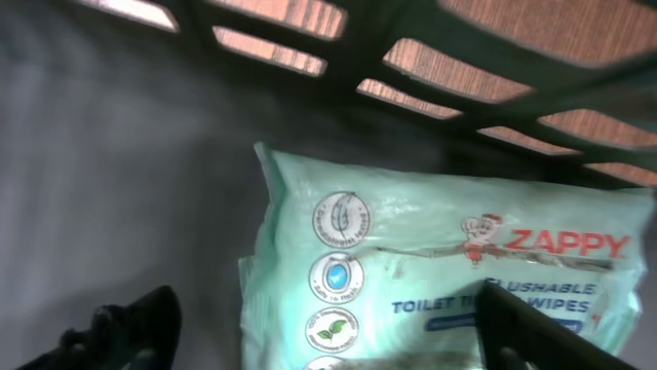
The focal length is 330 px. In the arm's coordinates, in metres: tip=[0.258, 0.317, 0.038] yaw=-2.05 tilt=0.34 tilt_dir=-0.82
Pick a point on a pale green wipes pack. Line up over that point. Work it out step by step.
Pale green wipes pack: at (384, 242)
Spot straight below the gripper: (325, 303)
Gap right in the image ≈ 0.015 m
Gap up in the image ≈ 0.019 m
Image right, in the arm's axes = (cos(yaw), sin(yaw)) = (cos(-2.05), sin(-2.05)) = (-0.461, -0.887)
Image up, in the arm's axes = (-sin(yaw), cos(yaw)) = (0.887, -0.461)
Move = gap right × image right + gap up × image up = 0.015 × (-0.461, -0.887) + 0.019 × (0.887, -0.461) = (0.010, -0.022) m
Target = tip + move = (0.258, 0.317) + (0.010, -0.022) = (0.268, 0.295) m
Distance to move = √(0.010² + (-0.022)²) = 0.024 m
Already lined up (within 0.02 m)? 0.024 ≥ 0.02, so no
